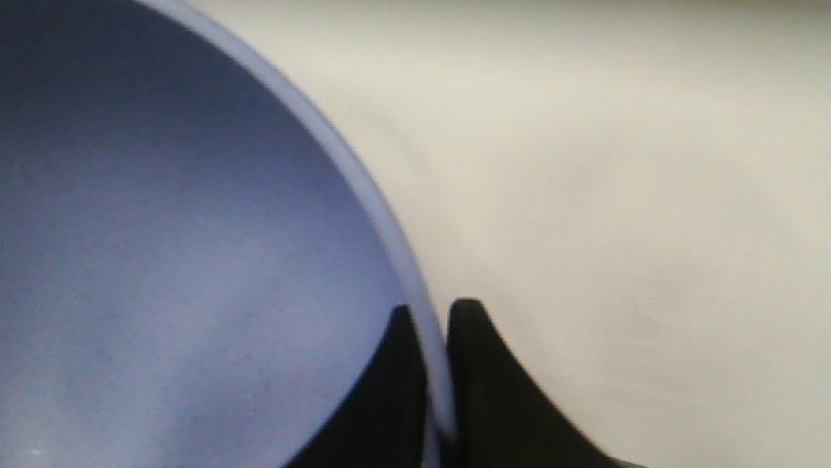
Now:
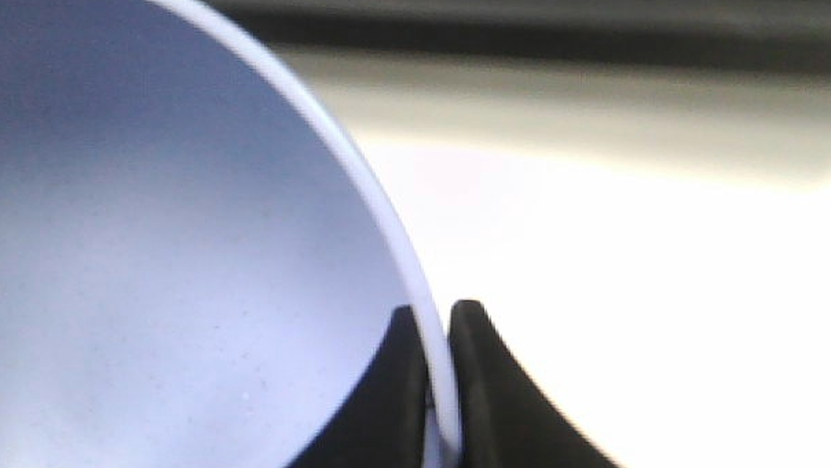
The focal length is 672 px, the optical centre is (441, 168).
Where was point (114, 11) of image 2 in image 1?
moved
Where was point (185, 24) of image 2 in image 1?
moved
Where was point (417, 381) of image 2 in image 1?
on the gripper
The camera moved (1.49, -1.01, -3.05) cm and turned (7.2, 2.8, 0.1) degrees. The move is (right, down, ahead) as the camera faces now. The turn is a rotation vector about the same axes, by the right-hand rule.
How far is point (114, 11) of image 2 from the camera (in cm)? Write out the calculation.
In image 1: it moved, so can't triangulate
Depth ≈ 11.8 cm
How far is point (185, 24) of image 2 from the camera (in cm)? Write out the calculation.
In image 1: it moved, so can't triangulate
Depth ≈ 11.9 cm
